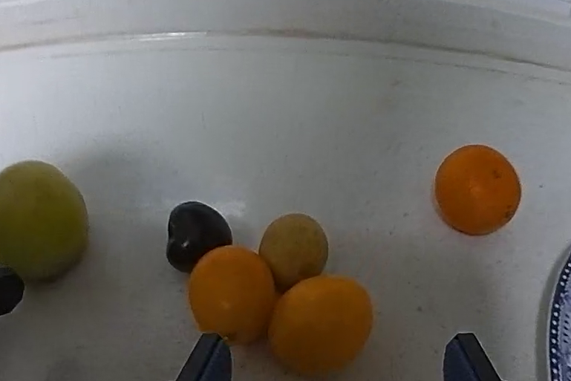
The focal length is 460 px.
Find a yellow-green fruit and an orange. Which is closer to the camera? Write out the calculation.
Yellow-green fruit: at (35, 215), depth: about 14.2 cm
Orange: at (477, 186), depth: about 18.7 cm
Depths: 14.2 < 18.7
Closer to the camera: yellow-green fruit
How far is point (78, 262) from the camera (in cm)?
17.2
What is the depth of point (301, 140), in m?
0.243
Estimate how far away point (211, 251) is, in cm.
15.3
